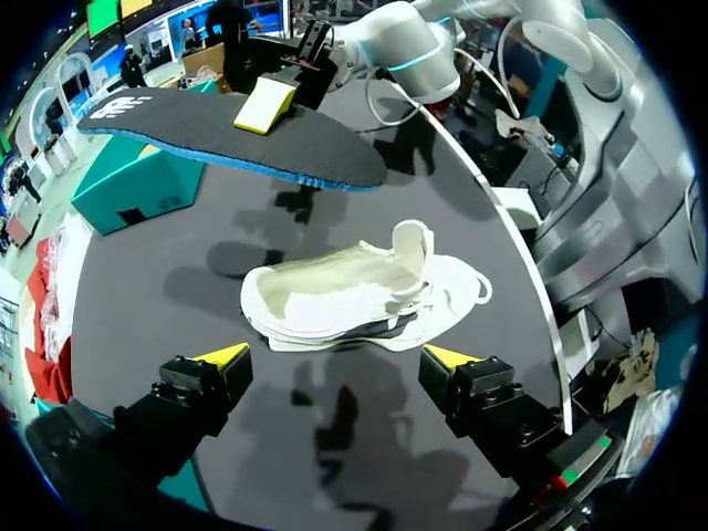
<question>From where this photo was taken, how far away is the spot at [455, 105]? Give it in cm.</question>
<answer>229.6</answer>
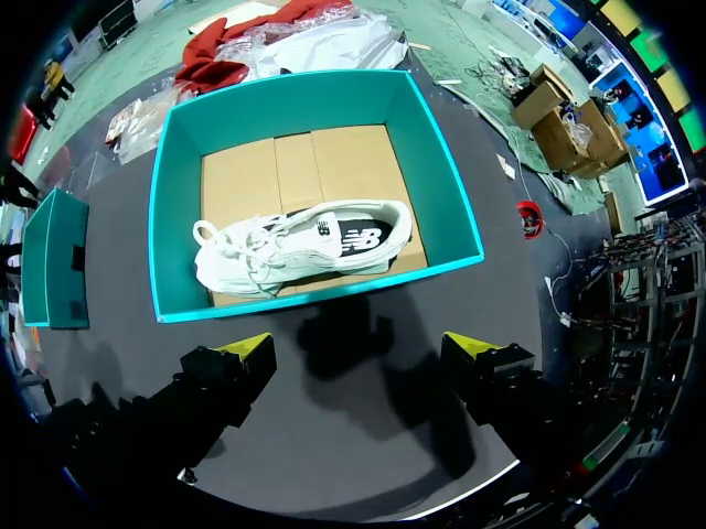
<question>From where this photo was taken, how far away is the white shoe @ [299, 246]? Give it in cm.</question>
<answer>24.6</answer>
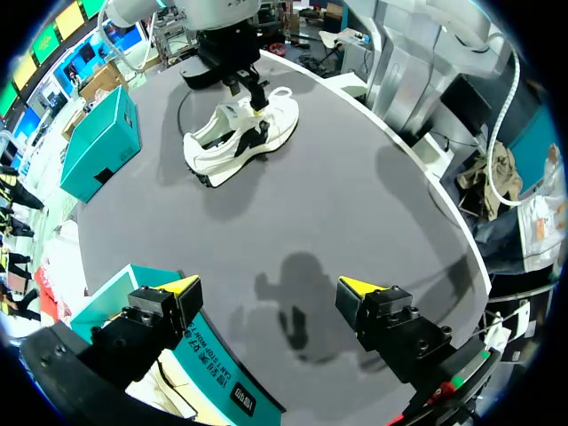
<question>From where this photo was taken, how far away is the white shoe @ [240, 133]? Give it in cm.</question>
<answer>32.7</answer>
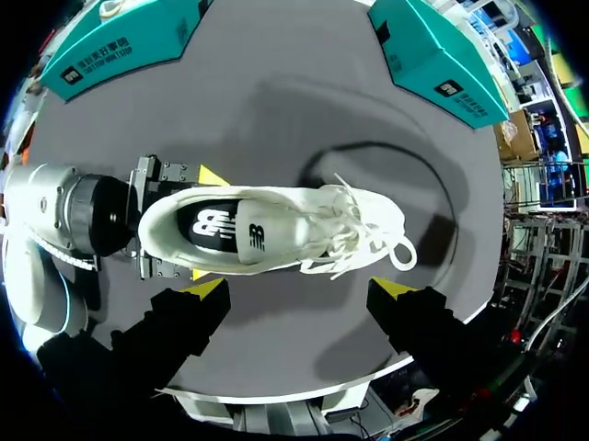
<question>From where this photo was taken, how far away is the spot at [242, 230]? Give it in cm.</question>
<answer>16.5</answer>
